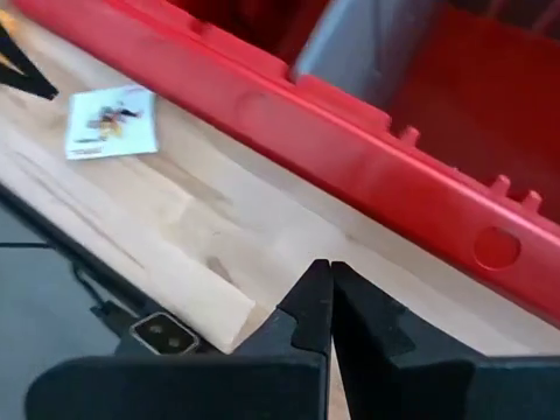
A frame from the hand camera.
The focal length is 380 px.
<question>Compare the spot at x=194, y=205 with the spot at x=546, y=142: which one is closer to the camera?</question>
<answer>That would be the spot at x=546, y=142.</answer>
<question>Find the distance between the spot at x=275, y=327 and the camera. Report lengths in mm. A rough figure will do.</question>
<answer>The spot at x=275, y=327 sits about 67 mm away.</answer>
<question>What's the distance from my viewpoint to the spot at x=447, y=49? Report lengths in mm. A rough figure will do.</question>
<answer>Maybe 272 mm.</answer>
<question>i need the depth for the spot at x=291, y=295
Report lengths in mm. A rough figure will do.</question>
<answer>About 82 mm.</answer>
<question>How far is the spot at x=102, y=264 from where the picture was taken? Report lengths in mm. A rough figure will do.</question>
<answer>341 mm, roughly.</answer>
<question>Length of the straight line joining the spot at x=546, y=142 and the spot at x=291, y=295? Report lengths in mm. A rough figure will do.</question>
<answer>Close to 257 mm.</answer>
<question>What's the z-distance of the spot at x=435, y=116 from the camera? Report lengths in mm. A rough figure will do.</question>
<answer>It's about 270 mm away.</answer>
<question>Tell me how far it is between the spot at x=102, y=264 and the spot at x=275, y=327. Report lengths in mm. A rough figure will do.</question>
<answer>Straight line: 317 mm.</answer>
